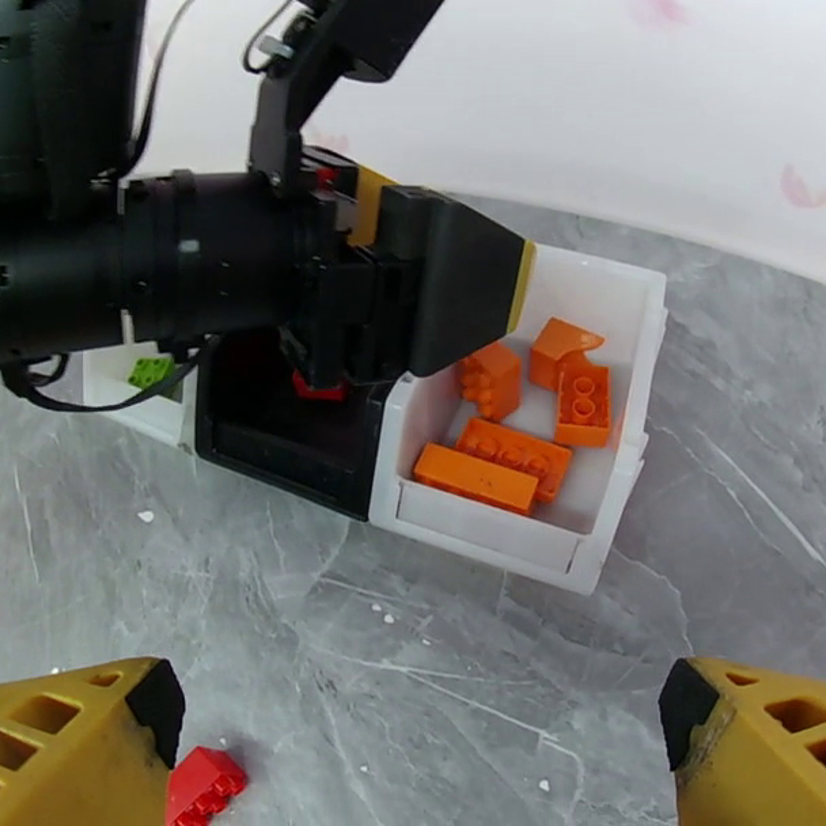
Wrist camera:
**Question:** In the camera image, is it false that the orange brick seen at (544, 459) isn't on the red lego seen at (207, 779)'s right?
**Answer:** Yes.

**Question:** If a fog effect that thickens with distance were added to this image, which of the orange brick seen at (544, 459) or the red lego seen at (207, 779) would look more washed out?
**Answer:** The orange brick.

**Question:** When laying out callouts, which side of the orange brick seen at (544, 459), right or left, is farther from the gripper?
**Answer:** Right.

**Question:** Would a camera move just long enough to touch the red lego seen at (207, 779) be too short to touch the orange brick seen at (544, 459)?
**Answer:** Yes.

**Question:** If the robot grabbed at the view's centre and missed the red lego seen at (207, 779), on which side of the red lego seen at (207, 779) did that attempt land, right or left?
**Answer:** Right.

